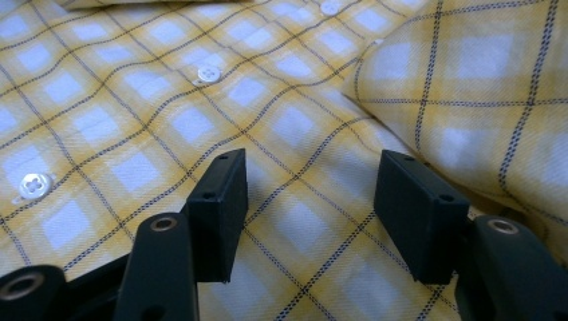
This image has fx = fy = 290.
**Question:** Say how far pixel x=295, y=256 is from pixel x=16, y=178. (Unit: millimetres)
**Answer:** I get 115 millimetres.

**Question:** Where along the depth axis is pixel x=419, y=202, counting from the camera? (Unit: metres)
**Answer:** Somewhere near 0.070 metres.

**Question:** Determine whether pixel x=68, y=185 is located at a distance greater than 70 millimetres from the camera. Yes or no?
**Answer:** yes

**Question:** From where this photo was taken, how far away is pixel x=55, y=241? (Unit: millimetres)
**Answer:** About 103 millimetres.

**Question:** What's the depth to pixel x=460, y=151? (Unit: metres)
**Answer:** 0.093 metres or so.

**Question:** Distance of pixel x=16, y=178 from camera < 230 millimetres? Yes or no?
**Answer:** yes

